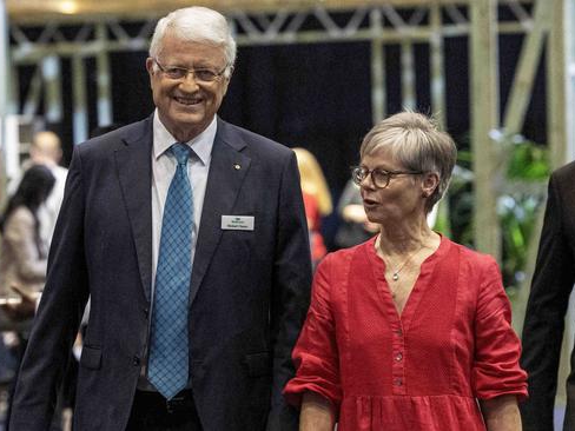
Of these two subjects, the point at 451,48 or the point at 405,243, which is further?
the point at 451,48

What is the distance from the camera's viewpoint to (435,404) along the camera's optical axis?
6.64 metres

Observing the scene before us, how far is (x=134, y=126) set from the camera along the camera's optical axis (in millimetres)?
7184

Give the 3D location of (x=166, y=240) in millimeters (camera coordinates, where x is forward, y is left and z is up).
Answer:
(6807, 279, -59)

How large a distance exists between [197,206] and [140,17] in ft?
54.2

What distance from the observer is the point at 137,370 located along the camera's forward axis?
672 cm

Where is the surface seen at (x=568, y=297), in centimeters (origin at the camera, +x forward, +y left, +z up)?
(810, -77, -23)

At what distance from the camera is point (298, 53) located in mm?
24691

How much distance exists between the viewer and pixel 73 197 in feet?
23.0

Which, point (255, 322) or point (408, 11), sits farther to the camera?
point (408, 11)

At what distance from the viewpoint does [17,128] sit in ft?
66.0

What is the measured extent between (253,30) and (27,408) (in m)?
15.6

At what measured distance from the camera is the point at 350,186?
20101 mm

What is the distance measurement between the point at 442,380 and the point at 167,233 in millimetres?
728

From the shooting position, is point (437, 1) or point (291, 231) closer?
point (291, 231)

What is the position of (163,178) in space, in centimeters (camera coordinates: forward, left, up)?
(699, 30, 9)

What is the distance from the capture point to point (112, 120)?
81.6 ft

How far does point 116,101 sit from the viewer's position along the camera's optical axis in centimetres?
2492

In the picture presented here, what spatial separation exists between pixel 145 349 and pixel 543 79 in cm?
1720

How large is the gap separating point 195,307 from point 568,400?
4.72 feet

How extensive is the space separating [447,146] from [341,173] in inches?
739
